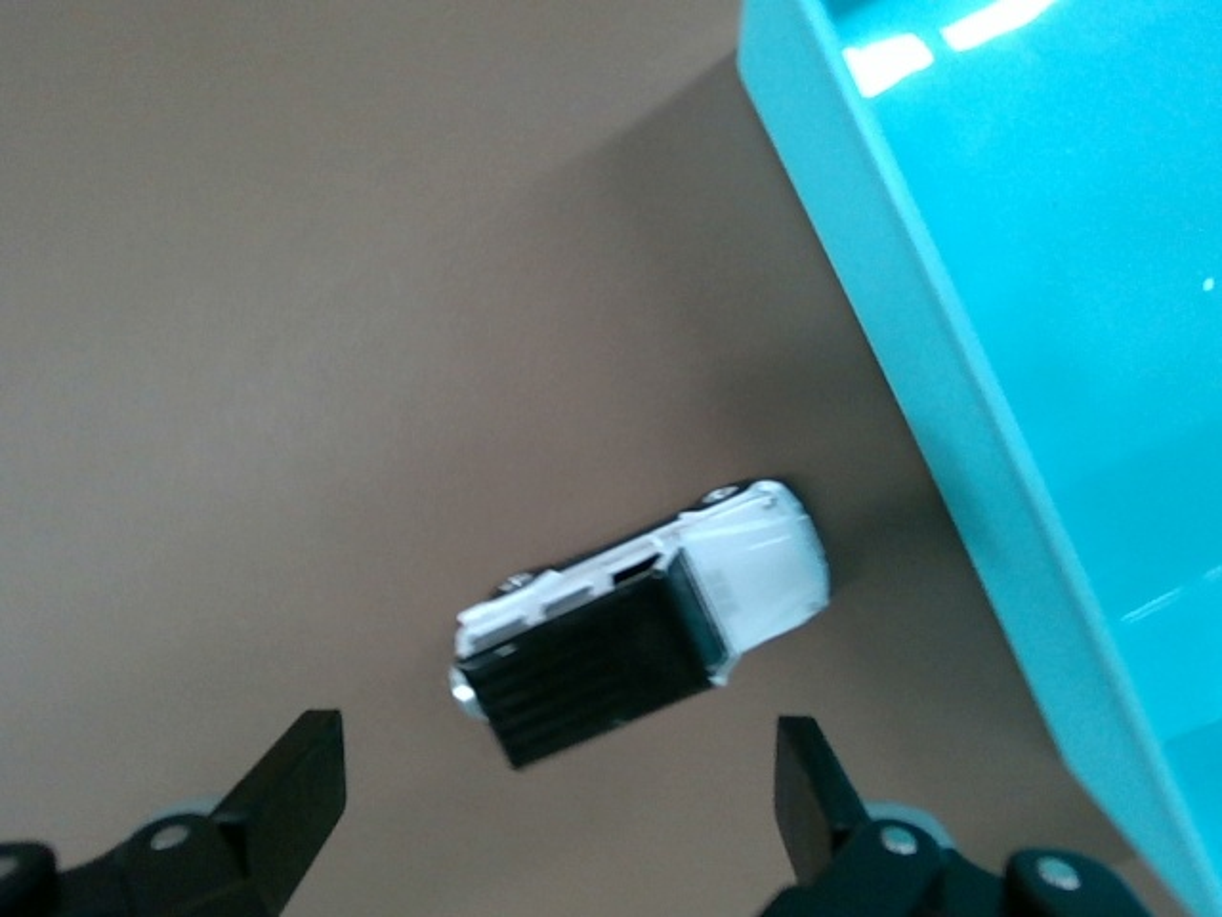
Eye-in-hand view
Q1. If I poke the bin at (993, 325) on its left side, will it slide toward the centre of the photo?
A1. No

Q2. If the photo were flipped vertically, which side would the bin at (993, 325) be on, right or left?
A2. Right

